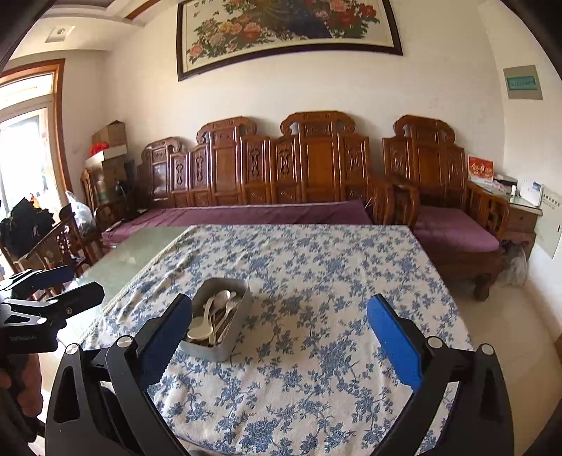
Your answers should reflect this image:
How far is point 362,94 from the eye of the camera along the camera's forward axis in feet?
3.961

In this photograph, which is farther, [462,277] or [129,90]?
[129,90]

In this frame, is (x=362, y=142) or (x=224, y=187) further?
(x=224, y=187)

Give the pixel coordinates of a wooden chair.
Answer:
[60, 246]

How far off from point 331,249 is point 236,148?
47.15 inches

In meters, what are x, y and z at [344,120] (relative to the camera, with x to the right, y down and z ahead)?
(0.447, -0.797, 1.287)

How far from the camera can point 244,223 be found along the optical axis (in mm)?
1275

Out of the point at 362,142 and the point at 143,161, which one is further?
the point at 143,161

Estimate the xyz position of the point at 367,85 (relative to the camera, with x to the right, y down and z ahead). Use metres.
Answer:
(0.623, -1.077, 1.163)

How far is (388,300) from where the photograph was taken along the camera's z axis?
18.41 inches

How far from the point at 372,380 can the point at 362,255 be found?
42.2 cm

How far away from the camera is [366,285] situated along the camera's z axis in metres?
0.533

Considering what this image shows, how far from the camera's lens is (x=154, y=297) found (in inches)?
21.56

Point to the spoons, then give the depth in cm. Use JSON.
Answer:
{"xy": [202, 332], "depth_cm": 39.8}

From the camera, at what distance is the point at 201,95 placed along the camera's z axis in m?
1.431

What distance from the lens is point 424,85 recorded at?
102.5cm

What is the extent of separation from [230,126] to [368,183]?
1098 millimetres

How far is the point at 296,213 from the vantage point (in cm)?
132.6

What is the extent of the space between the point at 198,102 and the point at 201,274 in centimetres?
155.3
